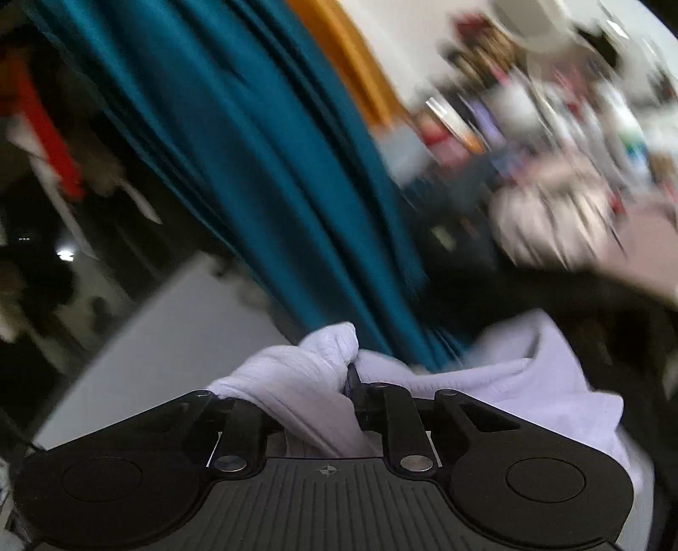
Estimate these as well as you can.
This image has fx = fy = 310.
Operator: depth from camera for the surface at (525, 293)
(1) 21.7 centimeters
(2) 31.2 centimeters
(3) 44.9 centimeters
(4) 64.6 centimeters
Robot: 3
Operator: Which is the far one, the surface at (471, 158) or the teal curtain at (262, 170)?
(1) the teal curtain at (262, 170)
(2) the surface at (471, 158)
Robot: 2
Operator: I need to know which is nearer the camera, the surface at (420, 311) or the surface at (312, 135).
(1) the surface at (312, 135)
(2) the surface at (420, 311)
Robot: 1
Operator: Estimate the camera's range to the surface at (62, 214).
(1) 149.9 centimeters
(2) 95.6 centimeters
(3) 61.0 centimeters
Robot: 1
